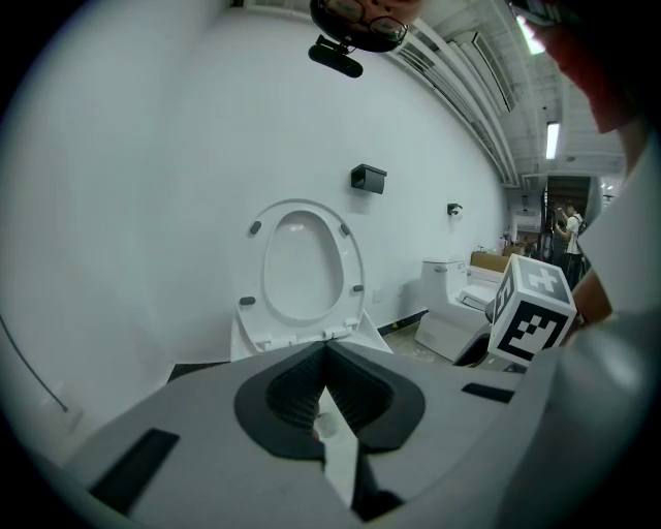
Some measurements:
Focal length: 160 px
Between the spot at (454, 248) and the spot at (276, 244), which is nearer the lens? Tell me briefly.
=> The spot at (276, 244) is the nearer one.
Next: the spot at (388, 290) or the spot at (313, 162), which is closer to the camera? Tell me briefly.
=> The spot at (313, 162) is the nearer one.
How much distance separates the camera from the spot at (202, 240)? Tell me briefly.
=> It's 56.1 cm away.
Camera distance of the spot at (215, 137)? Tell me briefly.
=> 48.9 cm from the camera.
